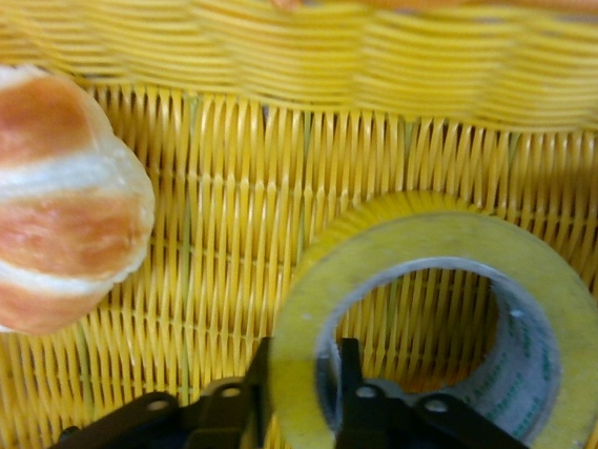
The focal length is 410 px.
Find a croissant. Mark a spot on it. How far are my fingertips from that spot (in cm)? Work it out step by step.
Where the fingertips would meet: at (309, 378), depth ~ 16.4 cm
Croissant: at (74, 190), depth ~ 12.8 cm
Forward = object depth - fingertip depth = 12.8 - 16.4 = -3.6 cm
Right of the fingertips ~ -7.3 cm
Down from the fingertips ~ -7.3 cm
Distance = sqrt(forward**2 + right**2 + down**2) = sqrt((-3.6)**2 + (-7.3)**2 + (-7.3)**2) = 10.9 cm
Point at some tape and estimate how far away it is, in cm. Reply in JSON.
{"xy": [538, 385], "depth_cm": 13.9}
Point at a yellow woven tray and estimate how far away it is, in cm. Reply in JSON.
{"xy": [265, 119], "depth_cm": 16.8}
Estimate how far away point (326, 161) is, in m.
0.17
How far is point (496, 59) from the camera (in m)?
0.12
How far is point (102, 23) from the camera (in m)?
0.13
